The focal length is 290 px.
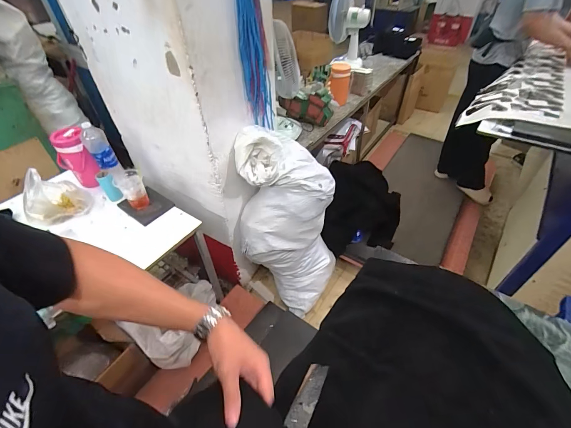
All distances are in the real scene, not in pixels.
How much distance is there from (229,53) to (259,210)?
25.50 inches

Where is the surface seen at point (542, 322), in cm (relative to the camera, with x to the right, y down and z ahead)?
(47.5, 20.1, 54.2)

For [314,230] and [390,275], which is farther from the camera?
[314,230]

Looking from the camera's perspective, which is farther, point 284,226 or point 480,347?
point 284,226

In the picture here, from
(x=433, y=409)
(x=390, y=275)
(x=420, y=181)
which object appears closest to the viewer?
(x=433, y=409)

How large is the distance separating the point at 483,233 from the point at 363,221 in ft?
3.244

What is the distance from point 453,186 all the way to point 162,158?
1894mm

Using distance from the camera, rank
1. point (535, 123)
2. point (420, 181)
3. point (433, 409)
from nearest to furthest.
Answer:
1. point (433, 409)
2. point (535, 123)
3. point (420, 181)

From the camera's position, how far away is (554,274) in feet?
3.641

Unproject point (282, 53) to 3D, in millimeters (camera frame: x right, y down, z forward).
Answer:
(-14, -855, 1558)

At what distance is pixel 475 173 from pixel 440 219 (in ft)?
1.267

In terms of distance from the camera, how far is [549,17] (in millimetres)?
1234

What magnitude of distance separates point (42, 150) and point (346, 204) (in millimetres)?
2090

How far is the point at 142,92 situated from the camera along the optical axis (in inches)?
45.09

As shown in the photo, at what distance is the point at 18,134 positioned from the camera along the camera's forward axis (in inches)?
75.35

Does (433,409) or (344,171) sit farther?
(344,171)

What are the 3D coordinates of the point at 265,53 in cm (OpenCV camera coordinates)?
(-7.3, -59.0, 107.6)

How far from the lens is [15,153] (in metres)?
1.942

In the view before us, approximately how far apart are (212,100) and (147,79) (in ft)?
0.776

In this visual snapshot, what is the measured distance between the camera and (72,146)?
1213 mm

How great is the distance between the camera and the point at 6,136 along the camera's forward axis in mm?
1875

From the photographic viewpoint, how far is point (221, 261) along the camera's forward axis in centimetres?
170.8

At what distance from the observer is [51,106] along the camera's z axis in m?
2.225
